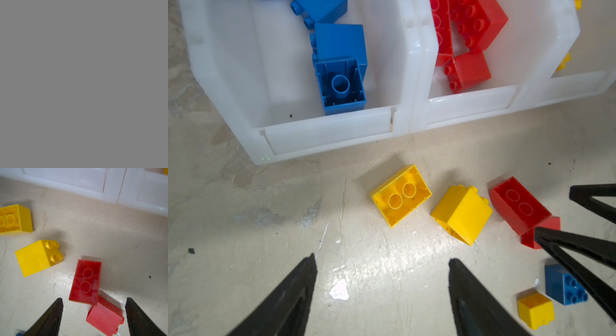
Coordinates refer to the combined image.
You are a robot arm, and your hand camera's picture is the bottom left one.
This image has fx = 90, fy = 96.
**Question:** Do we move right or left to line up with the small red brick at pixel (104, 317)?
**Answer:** right

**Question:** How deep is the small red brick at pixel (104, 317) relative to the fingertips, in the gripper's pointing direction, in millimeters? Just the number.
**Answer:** 13

